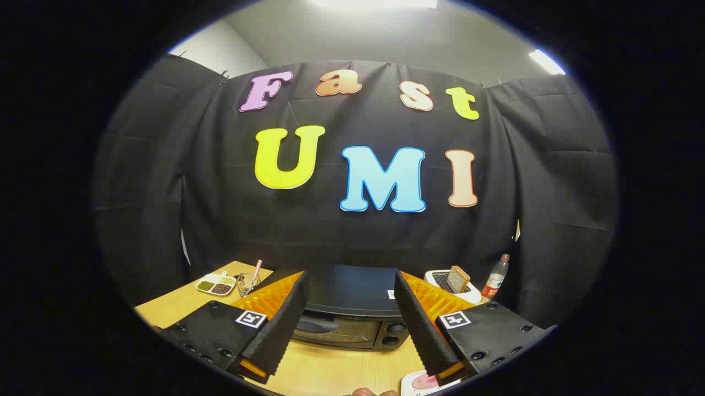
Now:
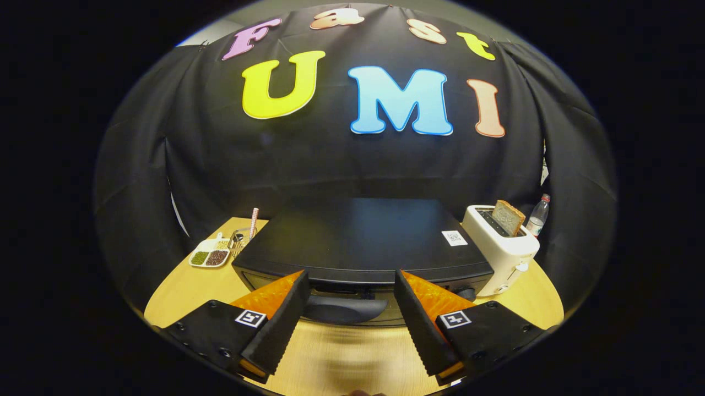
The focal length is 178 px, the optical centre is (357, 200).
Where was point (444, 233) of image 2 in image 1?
[389, 294]
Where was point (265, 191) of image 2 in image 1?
[267, 247]
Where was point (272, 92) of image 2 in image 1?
[280, 164]
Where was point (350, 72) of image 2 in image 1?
[343, 152]
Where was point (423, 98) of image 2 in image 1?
[402, 178]
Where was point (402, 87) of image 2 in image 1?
[385, 168]
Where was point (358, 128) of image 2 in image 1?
[346, 206]
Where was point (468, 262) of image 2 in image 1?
[398, 313]
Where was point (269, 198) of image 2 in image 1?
[270, 254]
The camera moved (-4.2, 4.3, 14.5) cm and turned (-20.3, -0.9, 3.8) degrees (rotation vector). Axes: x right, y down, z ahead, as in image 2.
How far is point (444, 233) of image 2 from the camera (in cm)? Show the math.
In image 1: (389, 294)
Lens distortion: too large to triangulate
Depth by eye ≈ 23.0 cm
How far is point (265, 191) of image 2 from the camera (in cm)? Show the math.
In image 1: (267, 247)
Lens distortion: too large to triangulate
Depth by eye ≈ 57.1 cm
